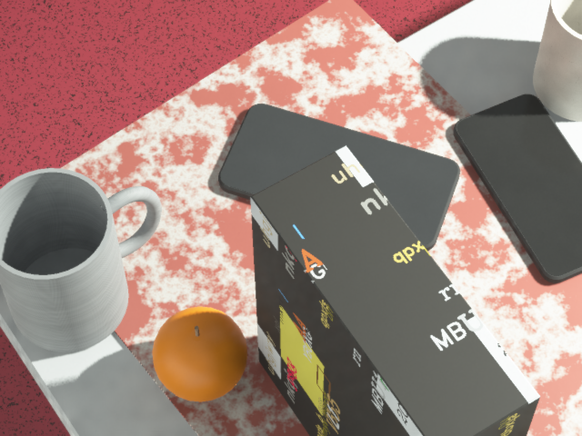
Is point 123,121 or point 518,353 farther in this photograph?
point 123,121

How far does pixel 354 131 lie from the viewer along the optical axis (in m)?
1.06

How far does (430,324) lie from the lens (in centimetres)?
76.0

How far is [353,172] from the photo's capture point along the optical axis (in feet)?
2.65

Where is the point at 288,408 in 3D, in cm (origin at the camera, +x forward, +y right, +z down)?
(96.5, -0.1, 12.4)

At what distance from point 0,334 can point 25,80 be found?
35.3 cm

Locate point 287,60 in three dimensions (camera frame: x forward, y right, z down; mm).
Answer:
(1107, -2, -118)

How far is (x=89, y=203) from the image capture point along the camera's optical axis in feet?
3.14

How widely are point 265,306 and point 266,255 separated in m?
0.07

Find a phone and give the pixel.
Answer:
[530, 180]

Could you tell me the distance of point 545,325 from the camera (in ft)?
3.26

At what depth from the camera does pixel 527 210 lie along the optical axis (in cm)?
103.1

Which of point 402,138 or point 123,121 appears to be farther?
point 123,121

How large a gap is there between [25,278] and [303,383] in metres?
0.18

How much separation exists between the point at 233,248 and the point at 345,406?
218 millimetres

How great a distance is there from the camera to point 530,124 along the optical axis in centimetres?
106.7

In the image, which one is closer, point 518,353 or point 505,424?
point 505,424

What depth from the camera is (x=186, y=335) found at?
930 millimetres
